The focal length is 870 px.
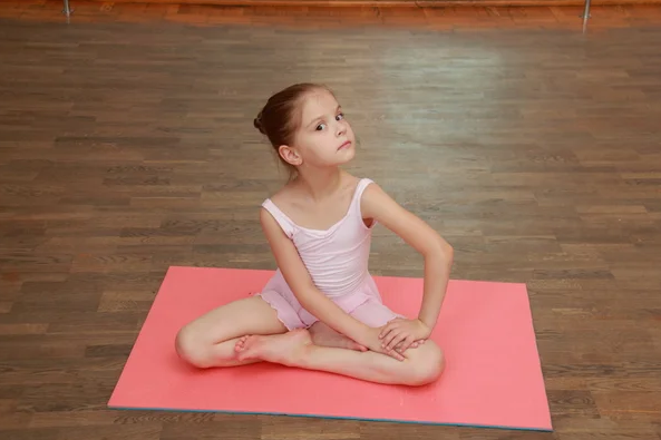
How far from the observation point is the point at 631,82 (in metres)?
3.67

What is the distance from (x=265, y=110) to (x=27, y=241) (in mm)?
1021

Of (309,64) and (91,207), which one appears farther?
(309,64)

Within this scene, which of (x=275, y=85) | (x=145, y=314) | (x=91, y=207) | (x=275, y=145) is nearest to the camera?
(x=275, y=145)

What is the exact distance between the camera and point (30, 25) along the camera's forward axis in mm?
4326

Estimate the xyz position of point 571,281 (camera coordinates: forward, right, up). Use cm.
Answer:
(231, 64, -16)

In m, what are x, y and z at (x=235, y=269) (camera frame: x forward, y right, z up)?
(2.35, -0.26, -0.13)

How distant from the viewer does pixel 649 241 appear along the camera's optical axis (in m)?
2.49

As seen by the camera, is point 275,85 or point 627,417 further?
point 275,85

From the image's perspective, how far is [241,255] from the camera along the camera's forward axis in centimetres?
243

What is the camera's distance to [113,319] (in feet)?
7.03

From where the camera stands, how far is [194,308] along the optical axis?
2167mm

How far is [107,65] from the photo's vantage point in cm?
384

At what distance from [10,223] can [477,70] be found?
2.14 metres

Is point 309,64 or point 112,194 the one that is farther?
point 309,64

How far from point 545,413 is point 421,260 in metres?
0.68

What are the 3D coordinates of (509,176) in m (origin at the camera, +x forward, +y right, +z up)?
(2.89, 0.60, 0.15)

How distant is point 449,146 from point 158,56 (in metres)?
1.56

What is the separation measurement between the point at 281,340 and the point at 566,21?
315 cm

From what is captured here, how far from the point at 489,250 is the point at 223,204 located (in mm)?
834

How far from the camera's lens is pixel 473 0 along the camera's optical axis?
188 inches

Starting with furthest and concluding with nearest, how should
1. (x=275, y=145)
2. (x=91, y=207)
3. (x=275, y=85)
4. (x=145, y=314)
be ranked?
1. (x=275, y=85)
2. (x=91, y=207)
3. (x=145, y=314)
4. (x=275, y=145)

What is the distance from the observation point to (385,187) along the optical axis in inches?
111
